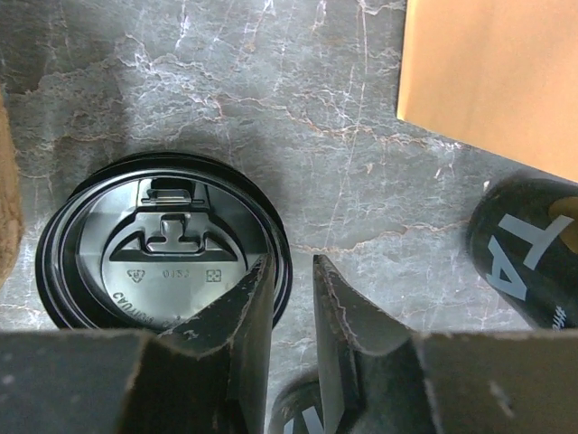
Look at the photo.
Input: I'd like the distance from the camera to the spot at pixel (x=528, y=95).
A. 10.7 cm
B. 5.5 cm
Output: A
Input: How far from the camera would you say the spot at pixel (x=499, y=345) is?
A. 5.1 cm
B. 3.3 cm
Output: B
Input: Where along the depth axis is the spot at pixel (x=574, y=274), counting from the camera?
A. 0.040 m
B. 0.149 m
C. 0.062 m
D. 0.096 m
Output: B
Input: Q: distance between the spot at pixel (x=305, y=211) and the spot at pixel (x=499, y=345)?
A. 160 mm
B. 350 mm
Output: A
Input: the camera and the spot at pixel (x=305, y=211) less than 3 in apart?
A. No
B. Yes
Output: A
